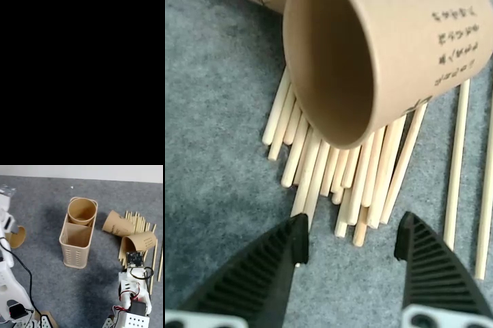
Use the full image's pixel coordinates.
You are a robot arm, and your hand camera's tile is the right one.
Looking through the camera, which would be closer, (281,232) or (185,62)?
(281,232)

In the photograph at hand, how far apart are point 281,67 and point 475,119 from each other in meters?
0.136

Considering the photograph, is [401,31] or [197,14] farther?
[197,14]

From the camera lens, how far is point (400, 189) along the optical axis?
0.598 ft

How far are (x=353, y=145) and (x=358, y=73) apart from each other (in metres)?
0.062

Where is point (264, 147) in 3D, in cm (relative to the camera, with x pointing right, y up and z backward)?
(-3.6, 0.9, -17.0)

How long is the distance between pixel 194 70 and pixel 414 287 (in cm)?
15.9

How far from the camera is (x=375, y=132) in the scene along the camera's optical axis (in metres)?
0.180

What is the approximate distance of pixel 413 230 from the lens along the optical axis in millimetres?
119

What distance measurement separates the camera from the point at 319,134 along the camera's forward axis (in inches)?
6.38

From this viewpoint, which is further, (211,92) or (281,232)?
(211,92)

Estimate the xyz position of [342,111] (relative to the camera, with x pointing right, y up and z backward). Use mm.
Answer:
(8, 28, -167)

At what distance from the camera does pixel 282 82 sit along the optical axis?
17.9cm

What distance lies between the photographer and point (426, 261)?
0.102 m

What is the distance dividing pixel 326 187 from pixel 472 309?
0.094 metres

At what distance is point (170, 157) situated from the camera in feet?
0.513

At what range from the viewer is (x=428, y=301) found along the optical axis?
86 mm
